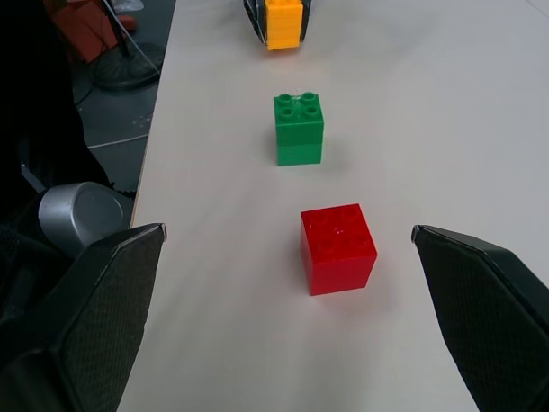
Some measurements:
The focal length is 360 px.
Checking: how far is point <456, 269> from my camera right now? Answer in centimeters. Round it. 8 cm
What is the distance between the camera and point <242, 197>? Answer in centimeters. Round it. 24 cm
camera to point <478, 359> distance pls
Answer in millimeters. 72 mm
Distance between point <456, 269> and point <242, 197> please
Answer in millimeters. 169 mm
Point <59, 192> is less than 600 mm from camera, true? yes
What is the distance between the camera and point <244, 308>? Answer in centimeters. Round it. 19 cm
